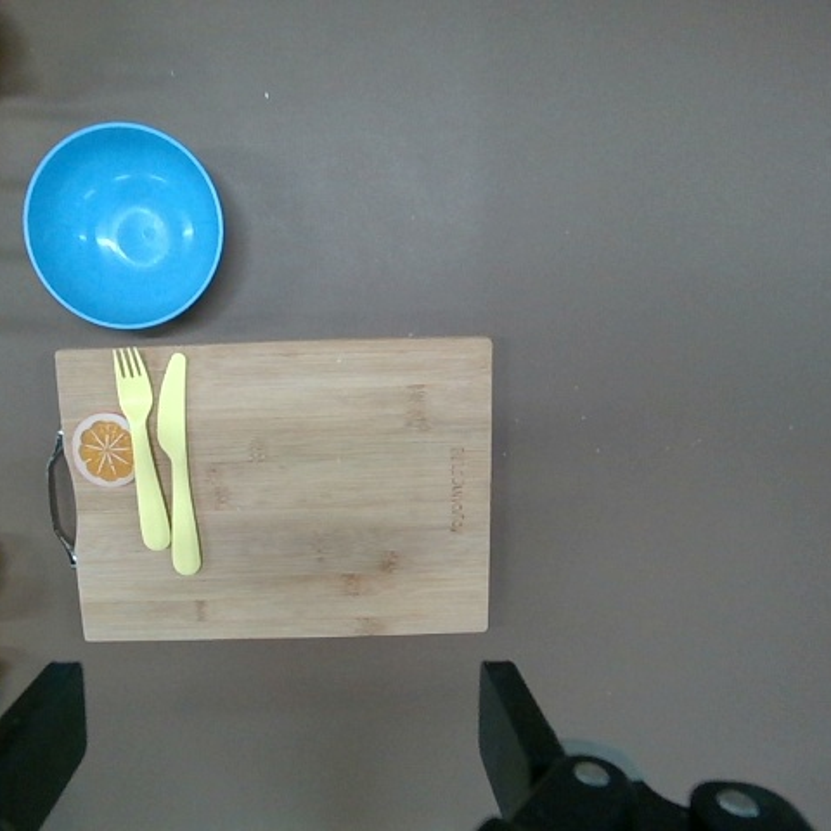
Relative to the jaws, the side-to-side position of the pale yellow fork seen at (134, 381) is thirteen centimetres left.
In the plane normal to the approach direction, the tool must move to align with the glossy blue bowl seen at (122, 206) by fourteen centimetres left and nineteen centimetres up.
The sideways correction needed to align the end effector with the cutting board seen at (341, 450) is two centimetres right.
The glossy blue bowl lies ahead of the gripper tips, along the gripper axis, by thirty-four centimetres.
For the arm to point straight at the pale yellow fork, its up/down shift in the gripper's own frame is six centimetres up.
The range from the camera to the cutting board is fifty-two centimetres.
